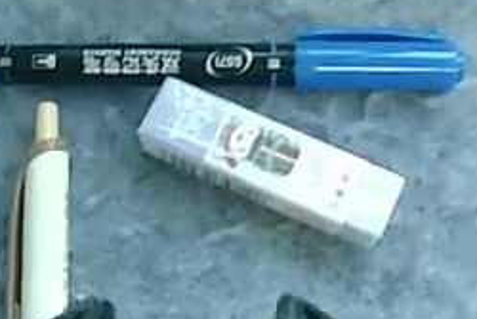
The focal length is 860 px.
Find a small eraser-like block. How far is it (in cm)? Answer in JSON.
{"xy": [199, 130], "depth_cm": 20.1}
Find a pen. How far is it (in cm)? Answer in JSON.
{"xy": [327, 58], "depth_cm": 21.0}
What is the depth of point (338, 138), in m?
0.214
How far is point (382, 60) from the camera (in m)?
0.209
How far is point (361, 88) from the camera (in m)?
0.213
